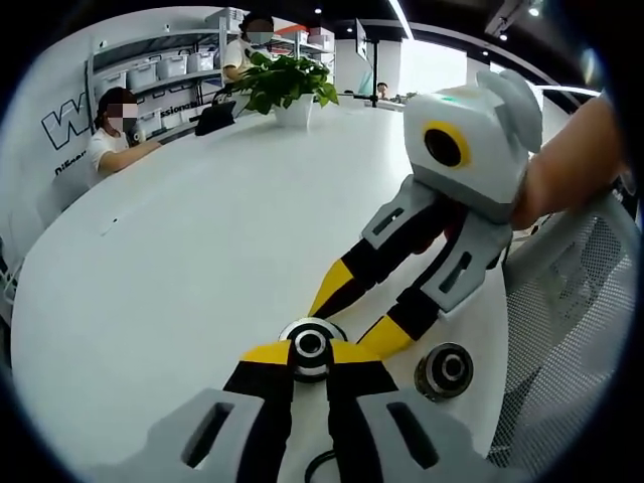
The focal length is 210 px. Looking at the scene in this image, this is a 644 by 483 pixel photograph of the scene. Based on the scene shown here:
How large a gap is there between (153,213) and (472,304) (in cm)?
46.2

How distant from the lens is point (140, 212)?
28.9 centimetres

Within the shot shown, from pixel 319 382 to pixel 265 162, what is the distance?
405 mm

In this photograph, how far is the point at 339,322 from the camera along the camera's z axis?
15.5 centimetres

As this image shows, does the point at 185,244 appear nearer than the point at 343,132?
Yes

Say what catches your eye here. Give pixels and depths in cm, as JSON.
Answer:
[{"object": "wheel", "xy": [307, 345], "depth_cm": 12.6}, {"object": "potted plant", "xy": [287, 86], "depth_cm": 53.2}]

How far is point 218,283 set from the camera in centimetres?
18.1

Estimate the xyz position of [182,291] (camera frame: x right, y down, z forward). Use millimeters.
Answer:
(-132, 44, 172)

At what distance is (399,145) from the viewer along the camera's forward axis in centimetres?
53.0

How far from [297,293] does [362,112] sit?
4.258 feet

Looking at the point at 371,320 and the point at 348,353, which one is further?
the point at 371,320

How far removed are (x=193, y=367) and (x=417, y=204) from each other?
0.656ft

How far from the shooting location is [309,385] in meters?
0.118

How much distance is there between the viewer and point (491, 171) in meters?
0.070

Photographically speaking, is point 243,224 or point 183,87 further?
point 183,87

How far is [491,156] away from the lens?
0.215ft

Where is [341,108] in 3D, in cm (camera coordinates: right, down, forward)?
(15.0, -94.8, 123.9)

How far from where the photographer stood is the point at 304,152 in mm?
449
